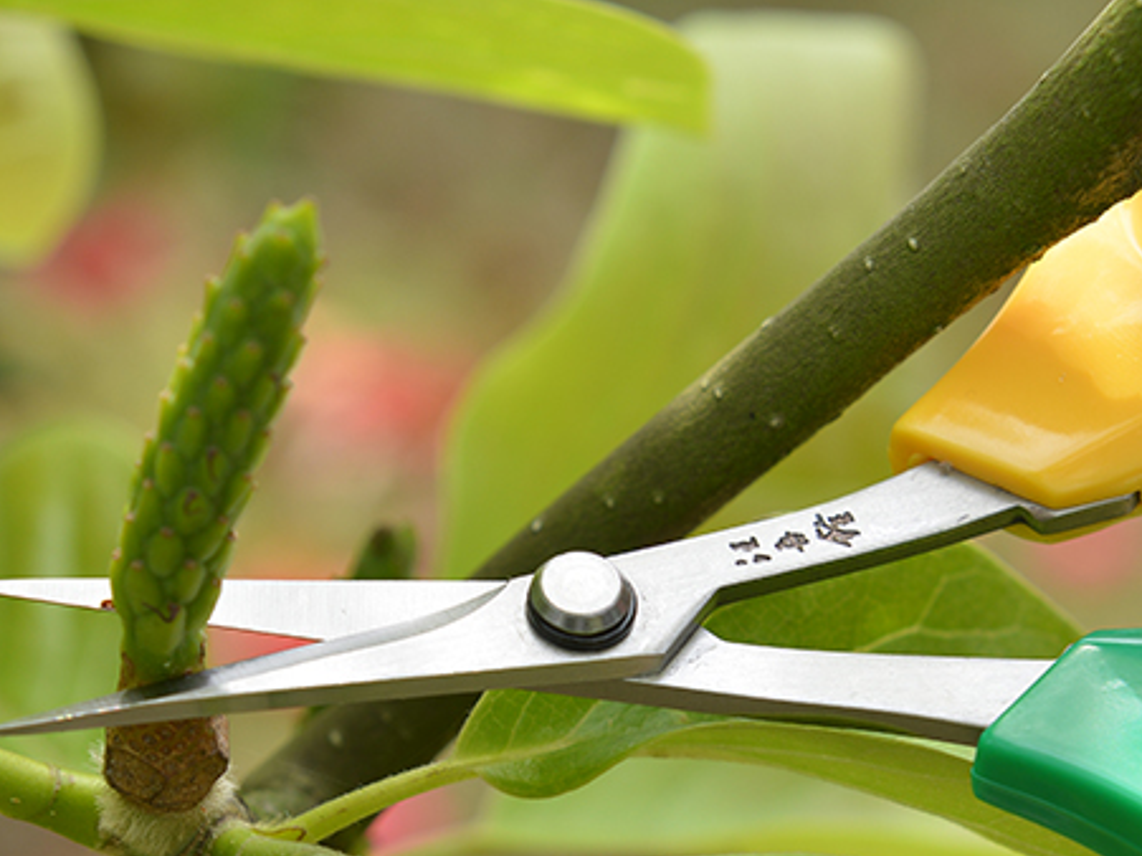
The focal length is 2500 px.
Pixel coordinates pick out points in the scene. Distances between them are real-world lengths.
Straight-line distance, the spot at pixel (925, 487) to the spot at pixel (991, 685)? 0.7 in.
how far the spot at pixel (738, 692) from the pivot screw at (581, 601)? 0.6 in.
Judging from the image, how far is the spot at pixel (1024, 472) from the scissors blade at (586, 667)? 1.5 in.
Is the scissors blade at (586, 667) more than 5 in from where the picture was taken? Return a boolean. True
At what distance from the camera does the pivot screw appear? 7.7 in.
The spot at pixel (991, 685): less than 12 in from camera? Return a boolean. True
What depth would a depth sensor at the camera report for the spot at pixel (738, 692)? 7.8 in.
